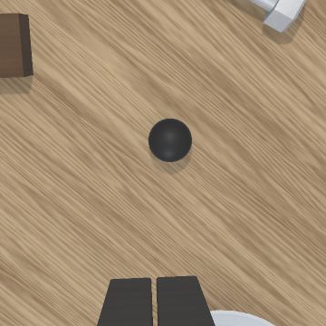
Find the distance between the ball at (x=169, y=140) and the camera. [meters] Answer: Roughly 0.349 meters
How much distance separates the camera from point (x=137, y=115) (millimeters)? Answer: Roughly 377 millimeters
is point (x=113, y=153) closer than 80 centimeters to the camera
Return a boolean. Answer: True
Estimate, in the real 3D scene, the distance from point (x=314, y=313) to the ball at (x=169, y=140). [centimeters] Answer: Roughly 19.6 centimeters
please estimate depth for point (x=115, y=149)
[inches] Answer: Roughly 15.1 inches
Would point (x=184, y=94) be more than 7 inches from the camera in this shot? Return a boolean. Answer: True
